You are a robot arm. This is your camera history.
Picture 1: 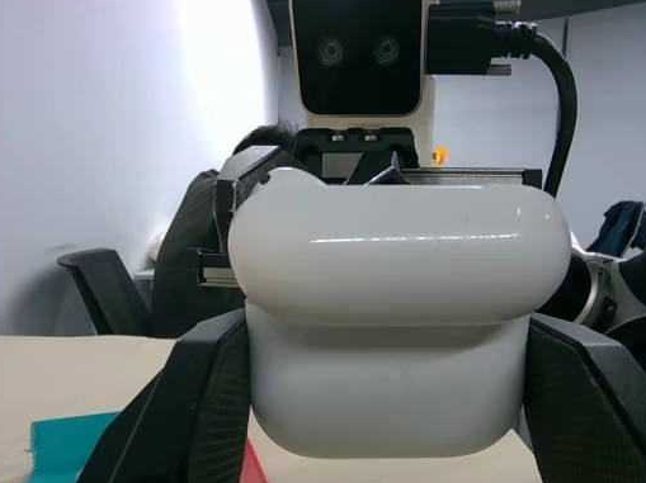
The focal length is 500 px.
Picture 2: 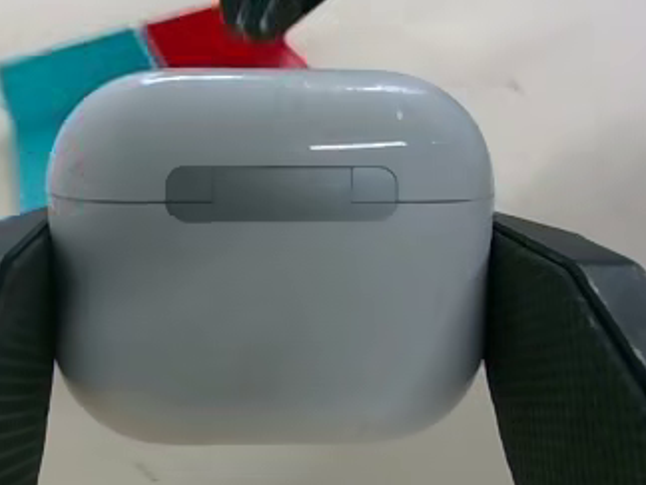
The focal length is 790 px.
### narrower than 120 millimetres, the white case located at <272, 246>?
Yes

